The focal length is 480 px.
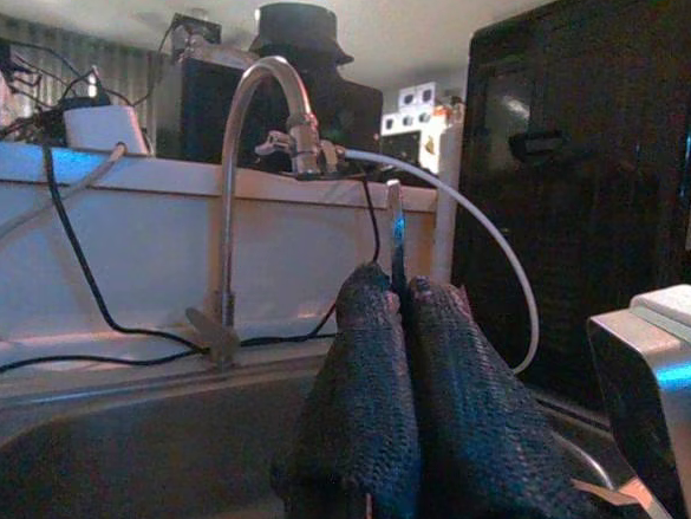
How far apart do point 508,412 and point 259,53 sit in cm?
77.3

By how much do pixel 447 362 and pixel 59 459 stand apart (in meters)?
0.491

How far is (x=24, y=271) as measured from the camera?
488 mm

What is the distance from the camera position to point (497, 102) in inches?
23.19

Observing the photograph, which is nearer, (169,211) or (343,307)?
(343,307)

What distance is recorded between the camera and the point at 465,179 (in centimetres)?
63.0

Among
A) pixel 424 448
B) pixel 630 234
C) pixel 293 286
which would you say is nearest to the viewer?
pixel 424 448

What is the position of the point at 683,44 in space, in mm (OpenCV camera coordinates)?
(307, -196, 420)

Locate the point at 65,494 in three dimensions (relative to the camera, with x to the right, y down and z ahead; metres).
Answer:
(-0.260, 0.219, 0.438)

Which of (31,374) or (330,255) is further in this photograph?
(330,255)

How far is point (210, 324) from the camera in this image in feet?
1.689

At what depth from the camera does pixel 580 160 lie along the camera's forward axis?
0.498 meters

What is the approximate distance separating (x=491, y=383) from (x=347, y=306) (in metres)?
0.029

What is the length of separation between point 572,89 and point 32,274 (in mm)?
604

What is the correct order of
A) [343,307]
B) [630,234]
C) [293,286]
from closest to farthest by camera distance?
[343,307]
[630,234]
[293,286]

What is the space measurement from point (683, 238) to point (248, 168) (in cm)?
47.6

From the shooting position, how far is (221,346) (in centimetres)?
52.3

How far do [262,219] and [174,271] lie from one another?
12.8cm

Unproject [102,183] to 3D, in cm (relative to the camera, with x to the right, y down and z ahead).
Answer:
(-25.4, -7.9, 49.9)

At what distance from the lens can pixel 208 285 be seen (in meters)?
0.587

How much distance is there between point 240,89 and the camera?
482 millimetres

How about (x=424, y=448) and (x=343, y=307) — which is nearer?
(x=424, y=448)

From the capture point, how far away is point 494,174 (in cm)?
59.6
